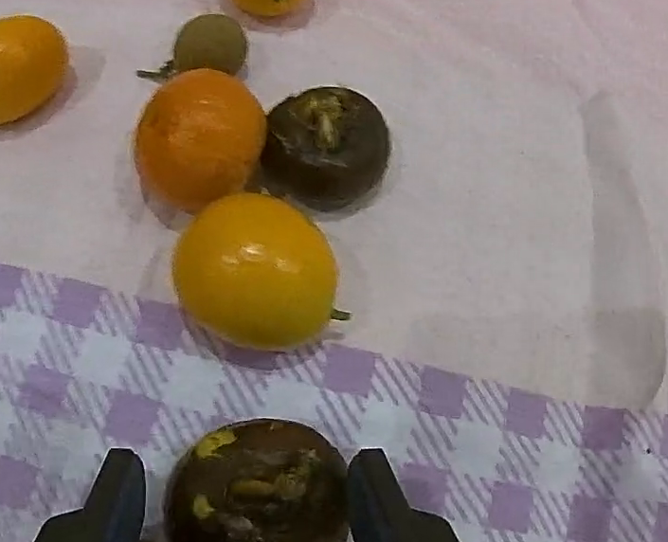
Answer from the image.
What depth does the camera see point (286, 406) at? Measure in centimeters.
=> Around 14.5 cm.
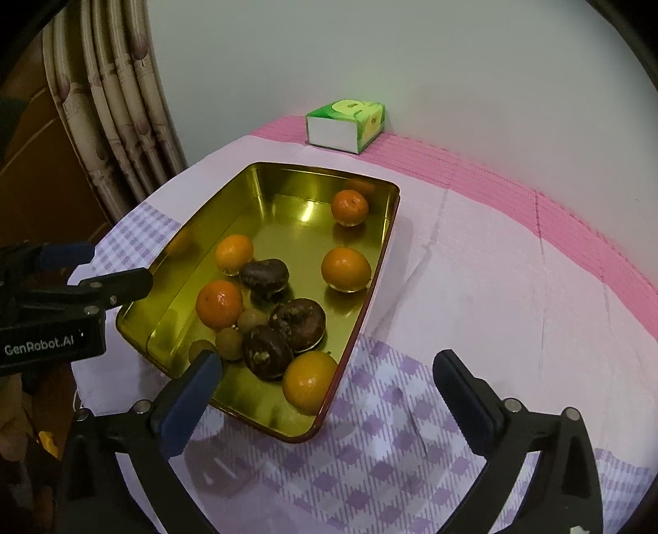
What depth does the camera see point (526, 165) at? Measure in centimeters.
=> Around 30.5 cm.
